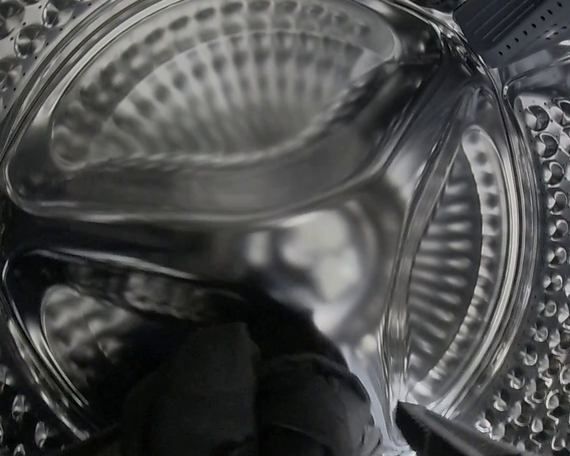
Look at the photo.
1. How far is the drum located at (x=220, y=94) to the spot at pixel (x=202, y=207), in inches? Answer in a sentence.
In the real scene, the drum located at (x=220, y=94) and the spot at pixel (x=202, y=207) are separated by 3.1 inches, point to point.
2. I want to know how far the spot at pixel (x=374, y=161) is from the spot at pixel (x=150, y=76). (Unit: inches) Answer in a sentence.
The distance from the spot at pixel (x=374, y=161) to the spot at pixel (x=150, y=76) is 6.6 inches.
3. Camera distance of the spot at pixel (x=202, y=207), in inches? Answer in a sentence.
From the look of it, the spot at pixel (x=202, y=207) is 6.0 inches from the camera.
4. How far would I have to move to get from the spot at pixel (x=292, y=188) to the spot at pixel (x=152, y=83) in a straight line, in inches? Answer in a sentence.
The Euclidean distance from the spot at pixel (x=292, y=188) to the spot at pixel (x=152, y=83) measures 5.0 inches.
5. Given 15 inches, is the spot at pixel (x=152, y=83) nearer the camera than that? Yes or no?
Yes
6. Work out how far the drum located at (x=220, y=94) is from the camera's viewpoint. (Unit: inches) Answer in a sentence.
The z-distance from the camera to the drum located at (x=220, y=94) is 6.4 inches.
7. i need the depth for the spot at pixel (x=292, y=188)
(Unit: inches) Answer in a sentence.
The distance from the camera to the spot at pixel (x=292, y=188) is 6.2 inches.
8. From where this photo was taken, how far away is the spot at pixel (x=150, y=76), in inches? Answer in a sentence.
Along the camera's viewing axis, the spot at pixel (x=150, y=76) is 6.4 inches out.
